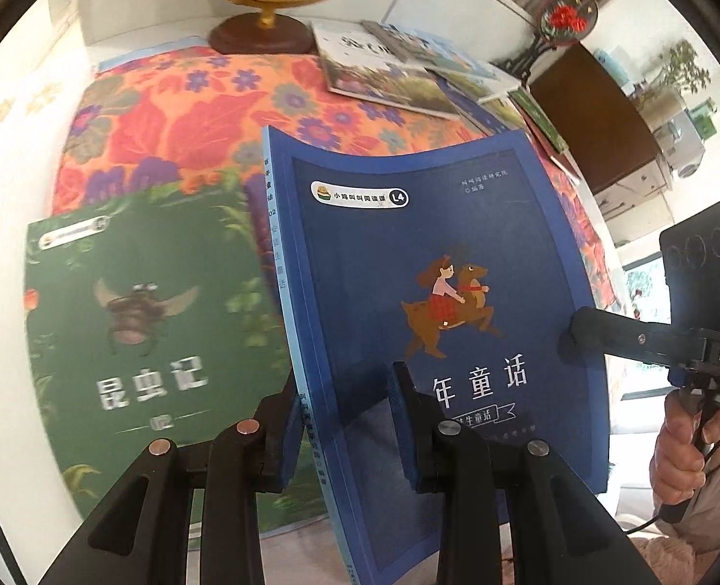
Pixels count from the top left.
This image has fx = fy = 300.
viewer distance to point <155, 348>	13.2 cm
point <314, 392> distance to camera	9.7 cm
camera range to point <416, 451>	6.9 cm
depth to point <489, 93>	38.1 cm
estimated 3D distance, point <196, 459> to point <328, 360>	5.8 cm
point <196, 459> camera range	6.3 cm
